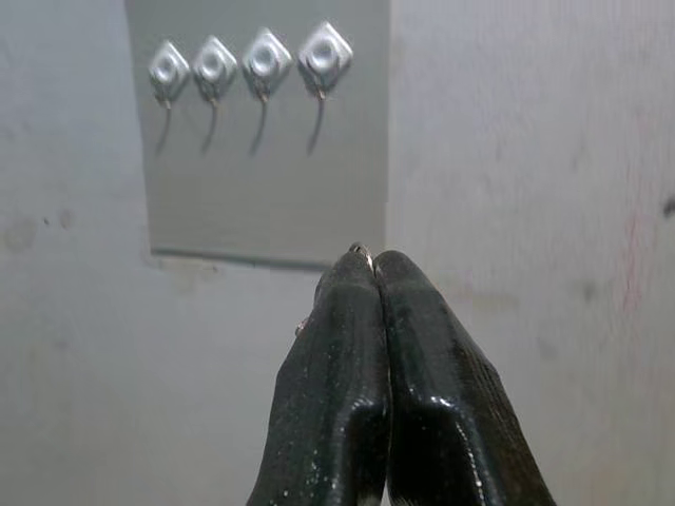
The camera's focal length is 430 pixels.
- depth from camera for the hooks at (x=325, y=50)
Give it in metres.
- Roughly 0.398 m.
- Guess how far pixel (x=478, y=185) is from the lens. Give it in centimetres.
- Roughly 38.3 cm.
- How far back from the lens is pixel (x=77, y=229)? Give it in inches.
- Roughly 22.4 in.
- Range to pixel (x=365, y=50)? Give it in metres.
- Roughly 0.392 m.
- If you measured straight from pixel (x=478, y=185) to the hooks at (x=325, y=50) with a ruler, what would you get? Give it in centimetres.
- Roughly 19.0 cm.
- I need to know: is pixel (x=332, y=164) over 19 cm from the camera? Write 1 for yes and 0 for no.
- 1
